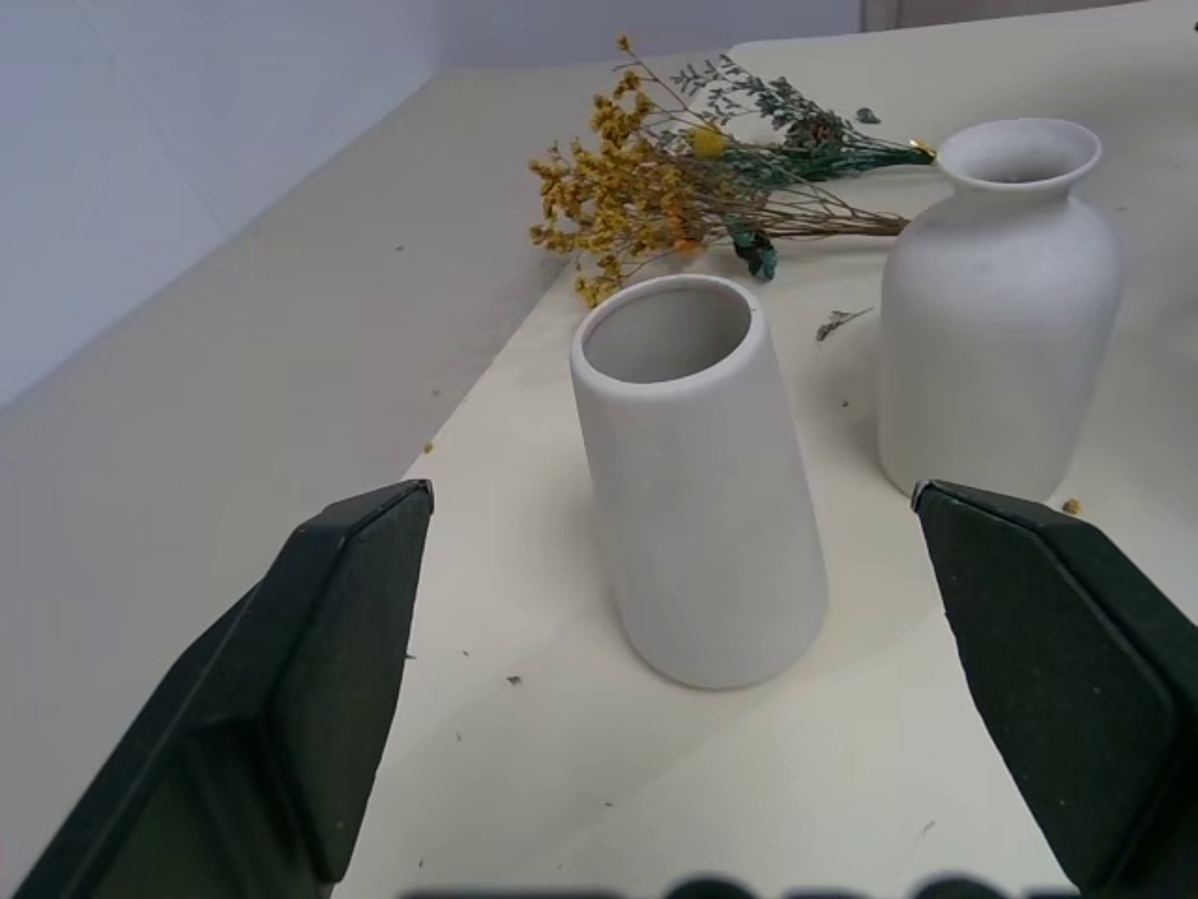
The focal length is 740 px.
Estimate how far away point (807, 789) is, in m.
0.239
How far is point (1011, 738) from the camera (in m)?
0.082
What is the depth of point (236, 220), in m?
0.689
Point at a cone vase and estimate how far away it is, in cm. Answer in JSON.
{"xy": [702, 487], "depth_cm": 20.3}
